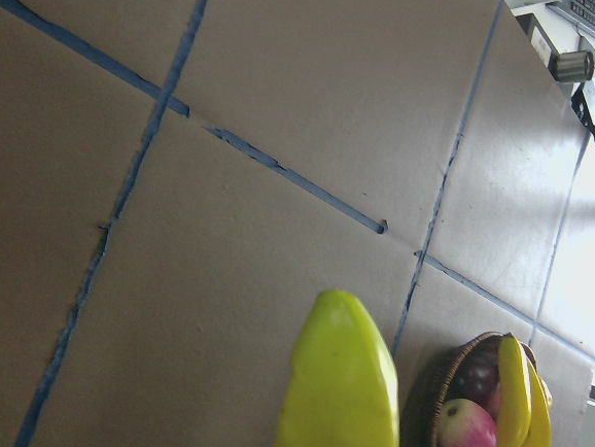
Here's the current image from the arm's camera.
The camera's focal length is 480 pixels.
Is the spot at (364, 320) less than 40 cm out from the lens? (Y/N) Y
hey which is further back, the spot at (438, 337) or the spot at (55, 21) the spot at (438, 337)
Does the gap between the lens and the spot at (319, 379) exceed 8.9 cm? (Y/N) Y
